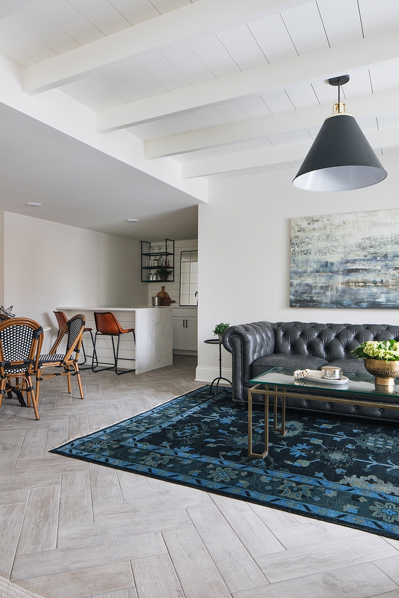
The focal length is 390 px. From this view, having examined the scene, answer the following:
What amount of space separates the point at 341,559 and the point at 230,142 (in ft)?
11.1

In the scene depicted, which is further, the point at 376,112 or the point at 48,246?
the point at 48,246

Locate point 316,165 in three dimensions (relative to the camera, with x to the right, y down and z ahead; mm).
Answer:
(691, -791, 2318)

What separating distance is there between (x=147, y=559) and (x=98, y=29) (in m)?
2.87

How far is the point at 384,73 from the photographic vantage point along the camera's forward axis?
292 cm

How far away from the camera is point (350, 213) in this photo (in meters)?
4.54

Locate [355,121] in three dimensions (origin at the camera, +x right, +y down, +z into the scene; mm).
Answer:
(964, -1103, 2430)

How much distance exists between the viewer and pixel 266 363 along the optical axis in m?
3.92

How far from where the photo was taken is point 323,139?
2395mm

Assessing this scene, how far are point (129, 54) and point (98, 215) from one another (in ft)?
13.7

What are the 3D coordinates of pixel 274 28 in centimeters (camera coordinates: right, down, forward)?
(46, -165, 239)

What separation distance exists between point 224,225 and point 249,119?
1753 millimetres

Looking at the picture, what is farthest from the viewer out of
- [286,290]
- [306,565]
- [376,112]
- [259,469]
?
[286,290]

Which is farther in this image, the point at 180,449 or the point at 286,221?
the point at 286,221

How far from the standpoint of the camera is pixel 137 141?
4066 millimetres

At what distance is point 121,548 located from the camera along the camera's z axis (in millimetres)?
1748

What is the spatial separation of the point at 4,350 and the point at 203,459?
85.6 inches

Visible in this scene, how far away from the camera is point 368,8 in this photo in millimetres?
2240

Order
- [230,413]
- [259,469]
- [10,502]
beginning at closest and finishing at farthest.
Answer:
[10,502]
[259,469]
[230,413]

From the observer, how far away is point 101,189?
15.9ft

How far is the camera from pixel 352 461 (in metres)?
2.65

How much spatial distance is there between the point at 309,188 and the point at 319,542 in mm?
2107

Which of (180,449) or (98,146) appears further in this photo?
(98,146)
